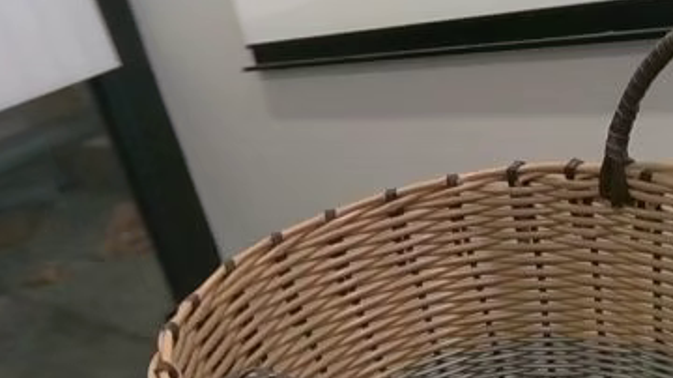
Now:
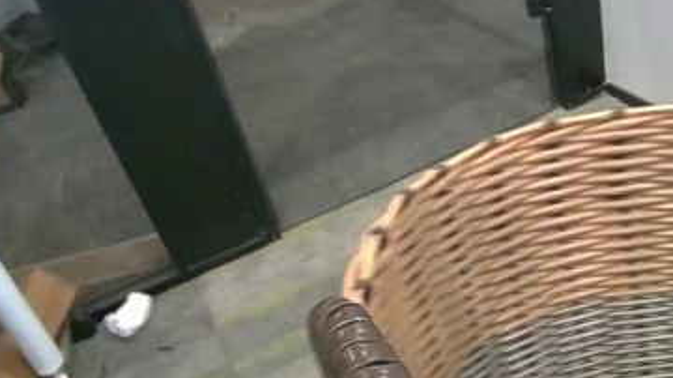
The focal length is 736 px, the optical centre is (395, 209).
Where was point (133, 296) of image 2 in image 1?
out of view
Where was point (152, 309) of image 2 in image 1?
out of view
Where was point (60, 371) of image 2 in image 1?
out of view
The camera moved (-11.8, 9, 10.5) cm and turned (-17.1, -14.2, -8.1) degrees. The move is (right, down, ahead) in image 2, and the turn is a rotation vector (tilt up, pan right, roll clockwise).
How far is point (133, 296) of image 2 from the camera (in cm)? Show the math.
In image 1: out of view, so can't triangulate
Depth by eye ≈ 178.2 cm
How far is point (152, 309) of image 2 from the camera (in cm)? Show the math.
In image 1: out of view, so can't triangulate
Depth by eye ≈ 184.3 cm
